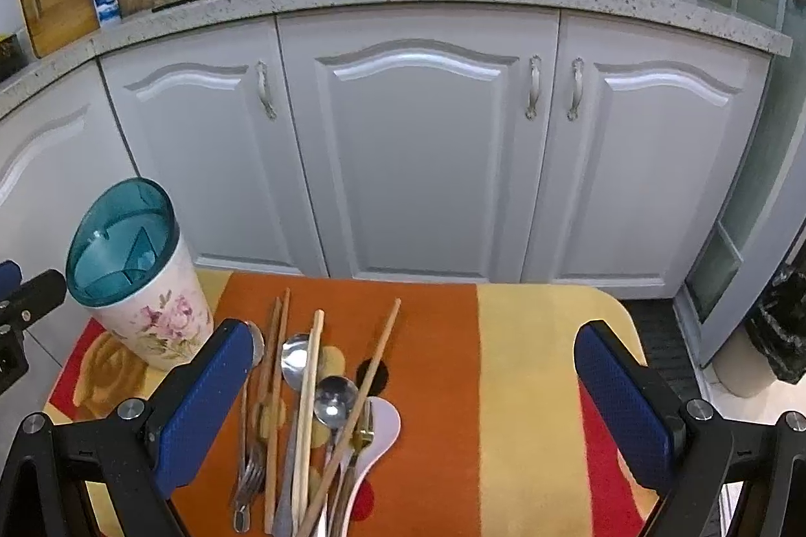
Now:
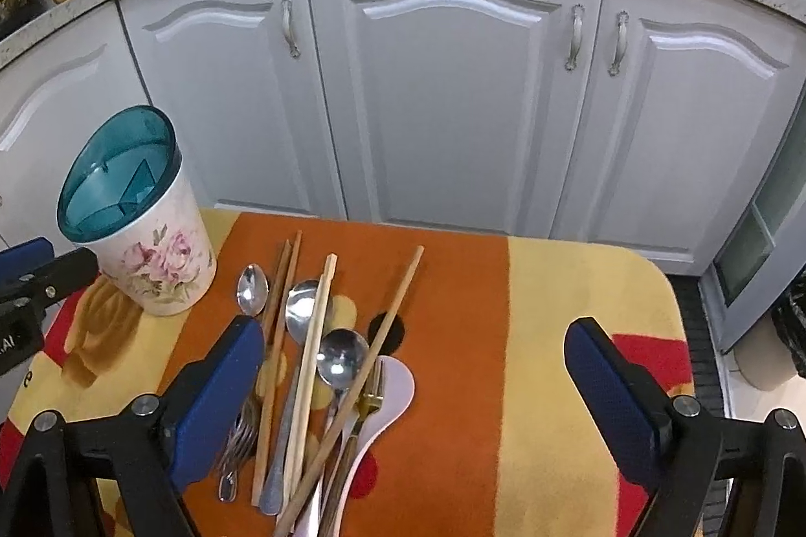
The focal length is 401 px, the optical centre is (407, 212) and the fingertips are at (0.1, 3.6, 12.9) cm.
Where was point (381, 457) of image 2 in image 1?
[376, 484]
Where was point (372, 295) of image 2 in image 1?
[358, 344]
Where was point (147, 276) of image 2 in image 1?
[154, 335]
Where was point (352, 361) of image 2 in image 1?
[344, 403]
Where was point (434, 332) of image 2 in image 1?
[416, 373]
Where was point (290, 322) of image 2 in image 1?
[286, 372]
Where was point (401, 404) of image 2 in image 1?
[390, 438]
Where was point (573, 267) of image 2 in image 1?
[540, 307]
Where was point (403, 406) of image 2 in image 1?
[392, 439]
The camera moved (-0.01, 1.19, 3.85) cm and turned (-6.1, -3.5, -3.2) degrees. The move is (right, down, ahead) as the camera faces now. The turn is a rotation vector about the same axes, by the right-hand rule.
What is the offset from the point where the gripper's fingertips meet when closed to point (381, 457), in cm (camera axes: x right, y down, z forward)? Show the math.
Match in image 1: (376, 484)
Lens distortion: too large to triangulate
Depth ≈ 21.7 cm
Right of the camera ≈ -1.6 cm
Down from the camera ≈ 15.4 cm
From the fingertips = (right, down, depth) - fingertips = (-1.6, 15.4, 21.7) - (0.1, 3.6, 12.9) = (-1.7, 11.8, 8.8) cm
Between the fingers? no
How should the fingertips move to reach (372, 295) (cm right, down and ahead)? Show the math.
Match in image 1: (358, 344)
Lens distortion: small
Without the rotation = (358, 344) rotated by (6.1, 3.5, 3.2) degrees = (378, 295)
Shift in x = 378 - 372 = 6 px, too small to triangulate
Depth ≈ 30.8 cm
Right of the camera = (x - centre x) · depth / focal length = (372 - 407) · 30.8 / 401 = -2.7 cm
Down from the camera = (y - centre y) · depth / focal length = (295 - 212) · 30.8 / 401 = 6.4 cm
From the fingertips = (right, down, depth) - fingertips = (-2.7, 6.4, 30.8) - (0.1, 3.6, 12.9) = (-2.8, 2.8, 17.9) cm
Between the fingers? no
